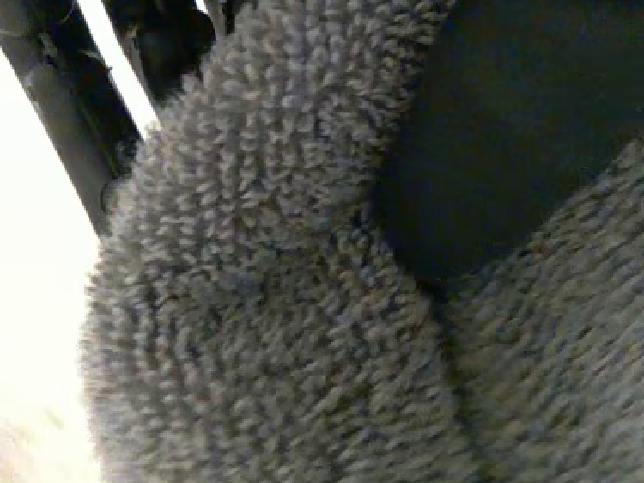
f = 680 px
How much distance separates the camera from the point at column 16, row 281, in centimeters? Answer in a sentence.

As far as I can tell, the point at column 16, row 281 is 63.5 centimetres from the camera.

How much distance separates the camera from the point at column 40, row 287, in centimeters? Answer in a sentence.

As far as I can tell, the point at column 40, row 287 is 64.3 centimetres from the camera.

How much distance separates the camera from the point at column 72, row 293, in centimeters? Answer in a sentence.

As far as I can tell, the point at column 72, row 293 is 65.6 centimetres from the camera.

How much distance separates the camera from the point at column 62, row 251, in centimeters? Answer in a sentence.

As far as I can tell, the point at column 62, row 251 is 66.7 centimetres from the camera.

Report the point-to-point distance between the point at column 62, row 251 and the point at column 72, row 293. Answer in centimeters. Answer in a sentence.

Going straight from the point at column 62, row 251 to the point at column 72, row 293 covers 4.4 centimetres.

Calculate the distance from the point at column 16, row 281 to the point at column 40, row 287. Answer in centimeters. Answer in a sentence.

From the point at column 16, row 281 to the point at column 40, row 287 it is 2.2 centimetres.

